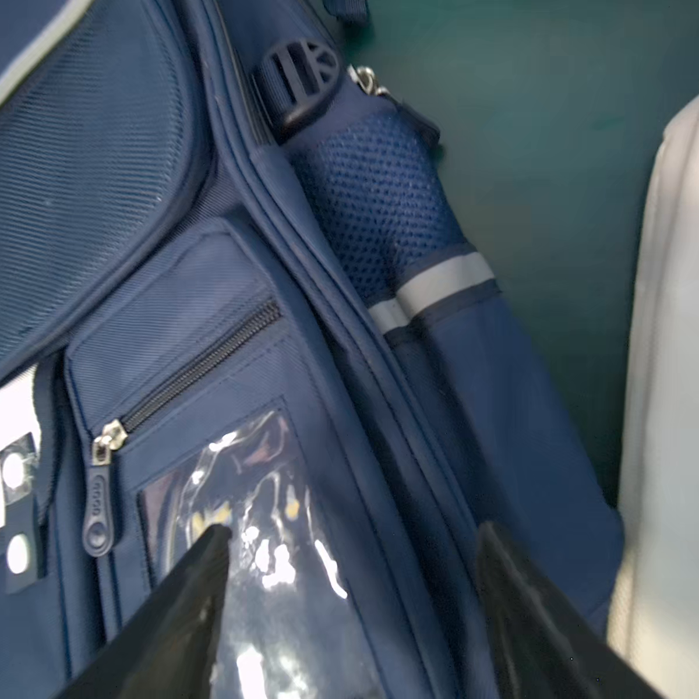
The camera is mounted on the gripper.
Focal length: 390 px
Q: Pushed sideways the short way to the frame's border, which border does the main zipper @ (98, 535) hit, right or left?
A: left
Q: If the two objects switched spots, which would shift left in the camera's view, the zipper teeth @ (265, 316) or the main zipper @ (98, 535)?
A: the zipper teeth
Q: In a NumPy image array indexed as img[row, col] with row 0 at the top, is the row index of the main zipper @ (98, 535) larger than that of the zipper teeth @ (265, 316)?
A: yes
